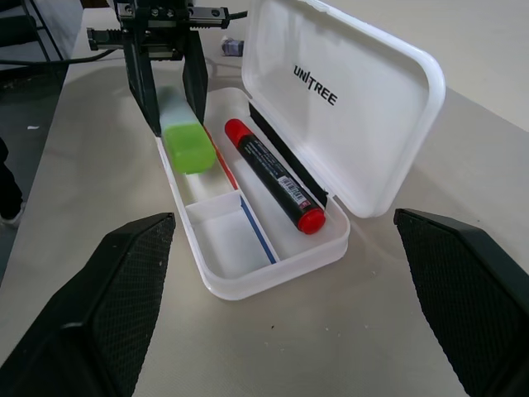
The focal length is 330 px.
(1) Does dragging the lid rightward take it away from the middle of the image?
1. yes
2. no
Solution: 1.
(2) Were the lid exchanged with an item placed at the very middle of the picture, in which direction, right or left, would the item be carried?
1. left
2. right
Solution: 2.
